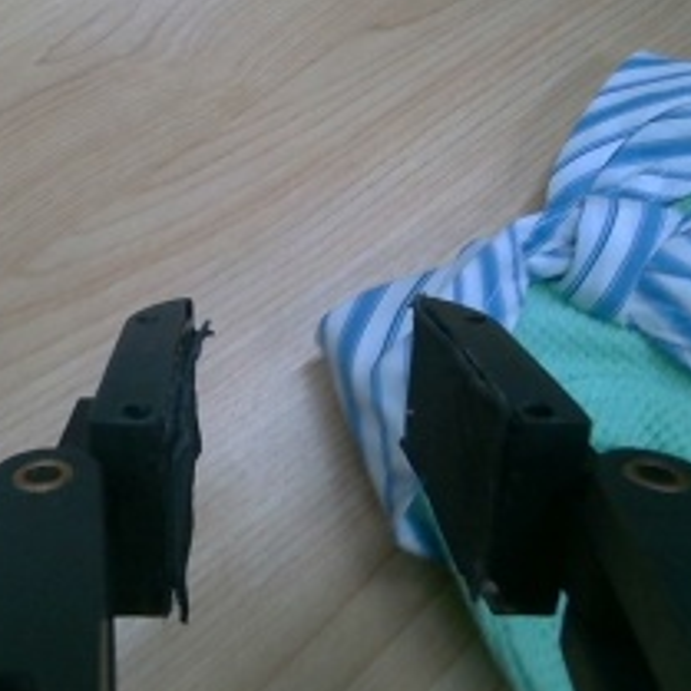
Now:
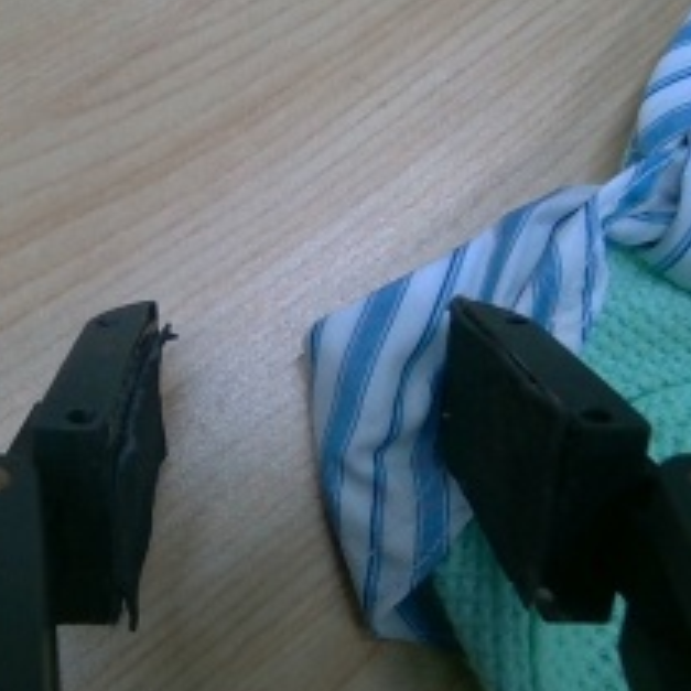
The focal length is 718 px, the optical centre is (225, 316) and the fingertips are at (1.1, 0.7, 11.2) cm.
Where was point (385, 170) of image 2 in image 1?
[373, 233]
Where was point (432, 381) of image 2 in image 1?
[399, 378]
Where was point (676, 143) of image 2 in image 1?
[573, 206]
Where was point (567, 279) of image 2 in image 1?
[502, 296]
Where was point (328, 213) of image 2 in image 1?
[333, 264]
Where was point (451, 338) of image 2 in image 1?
[414, 336]
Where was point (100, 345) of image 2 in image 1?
[144, 342]
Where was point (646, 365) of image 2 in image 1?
[557, 363]
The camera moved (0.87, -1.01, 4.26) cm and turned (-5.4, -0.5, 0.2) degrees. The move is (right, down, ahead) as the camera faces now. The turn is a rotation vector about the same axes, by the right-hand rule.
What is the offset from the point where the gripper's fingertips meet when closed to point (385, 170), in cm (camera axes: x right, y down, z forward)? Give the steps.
Same point in image 1: (373, 233)
Lens distortion: small
Corrected for the turn = (373, 233) rotated by (5.4, 0.5, -0.2) degrees = (381, 163)
Disparity in y = 163 - 170 = -7 px, too small to triangulate
Depth ≈ 12.7 cm
Right of the camera = (x - centre x) · depth / focal length = (385 - 225) · 12.7 / 718 = 2.8 cm
Down from the camera = (y - centre y) · depth / focal length = (170 - 316) · 12.7 / 718 = -2.6 cm
Offset = (right, down, depth) - fingertips = (2.8, -2.6, 12.7) - (1.1, 0.7, 11.2) = (1.7, -3.3, 1.5) cm
If I closed now, would that point be between the fingertips? no
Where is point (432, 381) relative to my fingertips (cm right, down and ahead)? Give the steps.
Same point in image 1: (399, 378)
Lens distortion: small
Corrected for the turn = (399, 378) rotated by (5.4, 0.5, -0.2) degrees = (405, 310)
Disparity in y = 310 - 381 = -71 px
Pixels from centre = 310 - 316 = -6 px
Depth = (focal length · move down - pixels from centre · move ahead) / disparity = (718 · (-1.01) - (-6) · 4.26) / (-71) = (-725.18 - (-25.56)) / (-71) = -699.62 / (-71) = 9.9 cm
Right of the camera = (x - centre x) · depth / focal length = (432 - 225) · 9.9 / 718 = 2.9 cm
Down from the camera = (y - centre y) · depth / focal length = (381 - 316) · 9.9 / 718 = 0.9 cm
Offset = (right, down, depth) - fingertips = (2.9, 0.9, 9.9) - (1.1, 0.7, 11.2) = (1.8, 0.2, -1.3) cm
If I closed now, would that point be between the fingertips? yes
